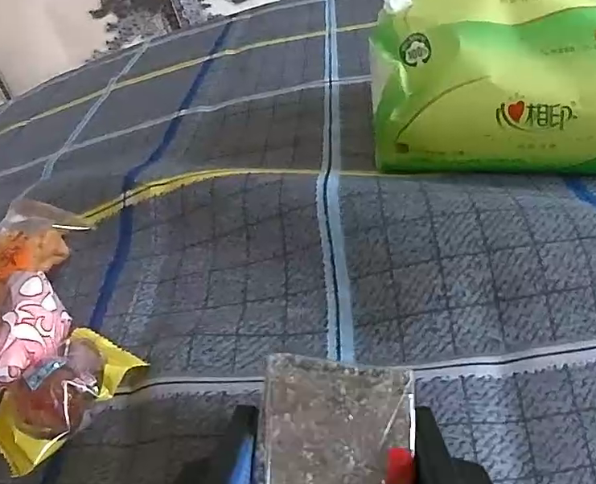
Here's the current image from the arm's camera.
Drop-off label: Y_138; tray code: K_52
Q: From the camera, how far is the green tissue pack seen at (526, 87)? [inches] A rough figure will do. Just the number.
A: 7
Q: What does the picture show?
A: A gripper's view of a grey-blue checked cloth with a green packet and some small wrapped items on it.
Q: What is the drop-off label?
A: The drop-off label is Y_138.
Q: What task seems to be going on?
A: The gripper may be about to pick up or sort the items on the cloth, though no action is clearly under way.
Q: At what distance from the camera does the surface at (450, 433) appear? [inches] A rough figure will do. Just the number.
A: 5
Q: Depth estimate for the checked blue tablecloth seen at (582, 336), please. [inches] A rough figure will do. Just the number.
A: 5
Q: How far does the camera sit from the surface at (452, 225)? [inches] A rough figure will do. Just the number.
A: 7
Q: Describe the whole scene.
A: A dark grey-blue cloth with blue, white and yellow lines covers the surface. A green plastic packet with a red heart logo sits at the upper right, and a few small wrapped items lie along the left edge. At the bottom, a clear, flat-ended piece is between dark parts of what looks like the gripper.
